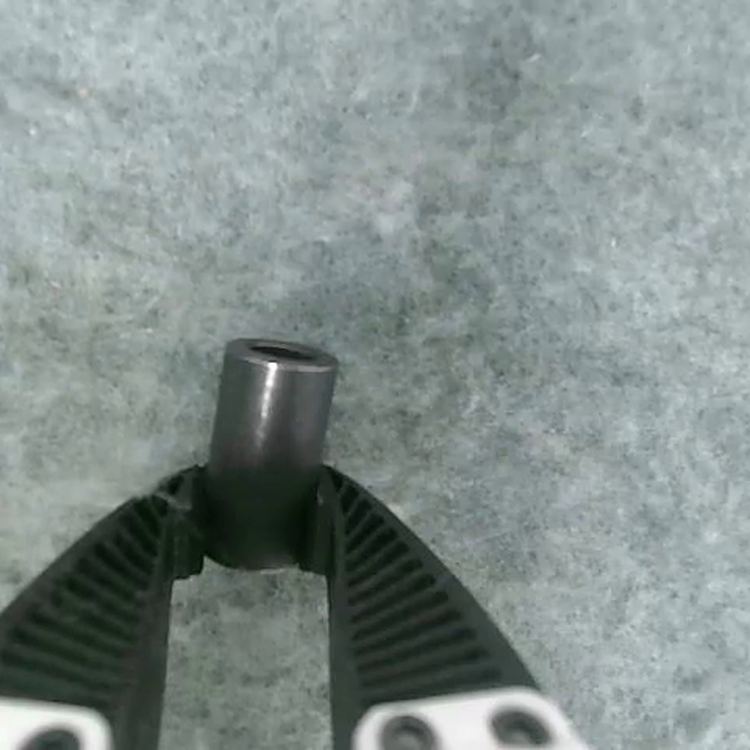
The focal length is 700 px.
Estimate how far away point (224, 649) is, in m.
0.14
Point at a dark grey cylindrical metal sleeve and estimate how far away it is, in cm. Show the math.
Pixel: (277, 383)
Edges: (211, 446), (320, 464)
Size in the image = sqrt((320 - 211)^2 + (464 - 446)^2) = 110 px
Physical size: about 1.9 cm
Distance = focal length * physical size / size in the image = 700 * 1.9 / 110 = 12.1 cm
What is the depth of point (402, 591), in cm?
9.7
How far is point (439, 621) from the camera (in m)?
0.09
